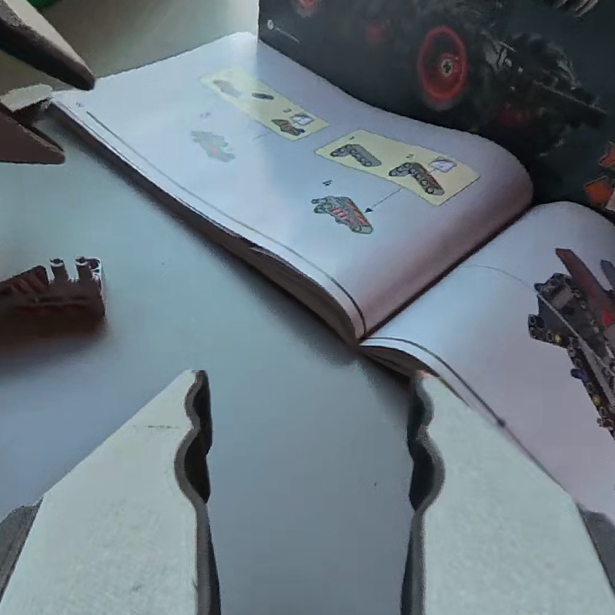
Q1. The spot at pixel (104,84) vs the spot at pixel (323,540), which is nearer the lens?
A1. the spot at pixel (323,540)

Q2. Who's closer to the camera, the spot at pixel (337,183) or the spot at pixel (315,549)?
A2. the spot at pixel (315,549)

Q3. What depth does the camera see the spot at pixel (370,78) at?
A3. about 339 millimetres

